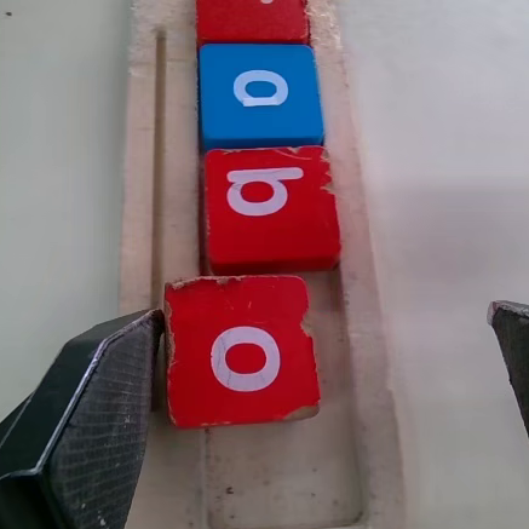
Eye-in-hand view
Operator: Set the gripper width for the blue block at (241, 118): how wide is it?
1) 31 mm
2) 54 mm
Robot: 1) 31 mm
Operator: Which of the blue block at (241, 118) or the wooden tray at (241, 496) is the shorter distance from the camera?
1) the blue block
2) the wooden tray
Robot: 2) the wooden tray
Operator: what's the real distance the blue block at (241, 118) to the wooden tray at (241, 496)
1) 35 mm
2) 90 mm
3) 56 mm
Robot: 2) 90 mm
